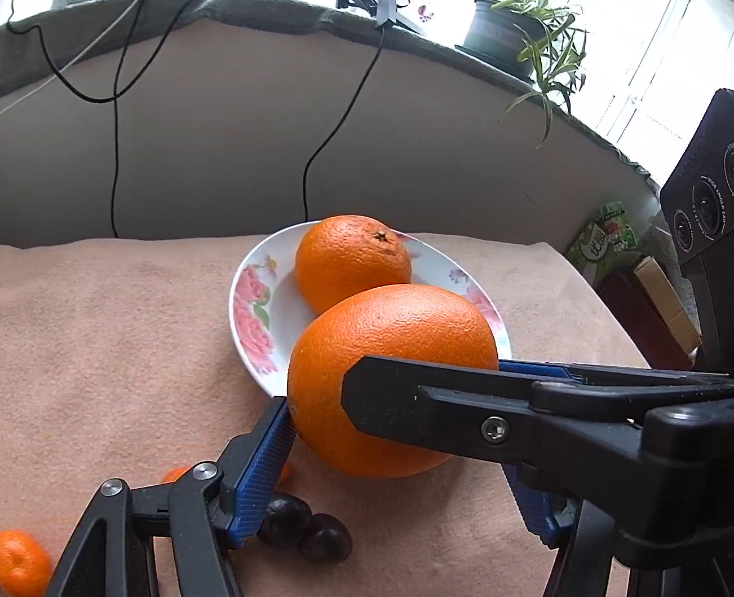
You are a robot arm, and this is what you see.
Question: Camera-to-pixel <153, 128> range, in mm? Roughly is fine.
Answer: 273 millimeters

Question: Give me the depth of pixel <416, 562>. I need it in mm. Roughly is fine.
Answer: 130 millimeters

Question: Estimate how far pixel <207, 136> lies from pixel <340, 121> in the physical scene. I need it in mm. Roughly is fine.
Answer: 142 millimeters

Question: Let me check the distance from pixel <153, 128> to pixel <551, 558>. I need it in mm. Roughly is fine.
Answer: 477 millimeters

Question: which one closer to camera, pixel <551, 558> or pixel <114, 264>?
Answer: Pixel <551, 558>

Question: Which sits in front relative to the camera, pixel <339, 188> or pixel <340, 121>?
Answer: Pixel <340, 121>

Question: Please report the distance between the lens and pixel <207, 136>. I need it in mm. Roughly is fine.
Answer: 307 millimeters

